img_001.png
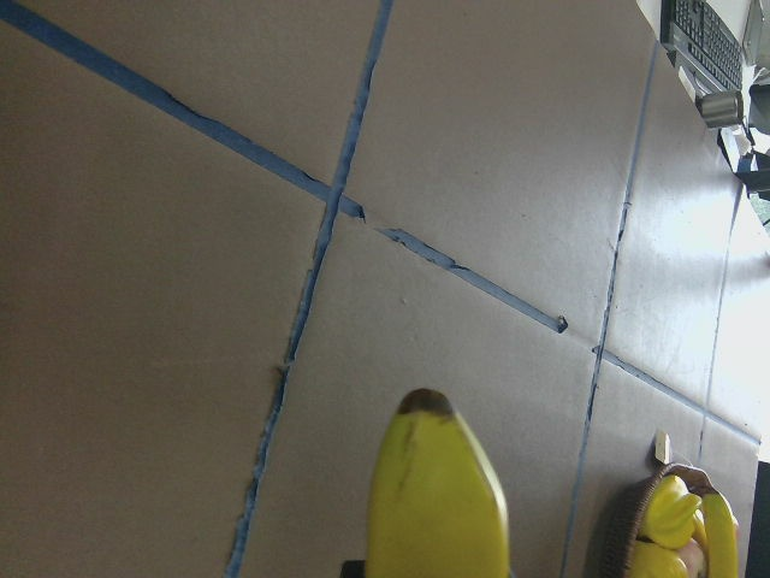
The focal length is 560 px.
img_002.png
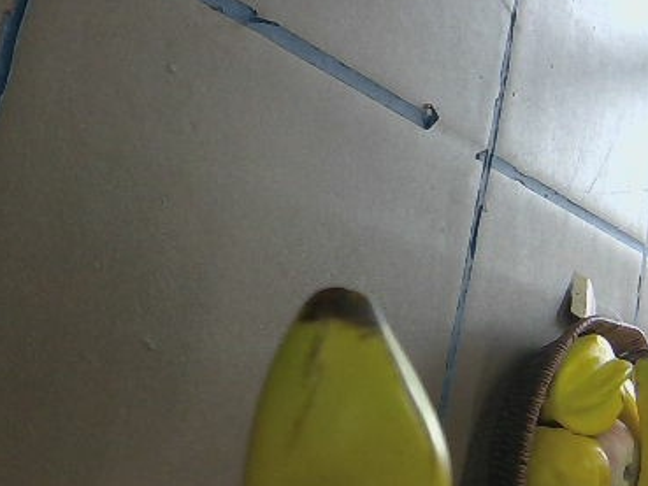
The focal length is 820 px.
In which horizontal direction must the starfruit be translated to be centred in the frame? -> Left
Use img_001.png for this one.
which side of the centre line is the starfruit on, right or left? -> Right
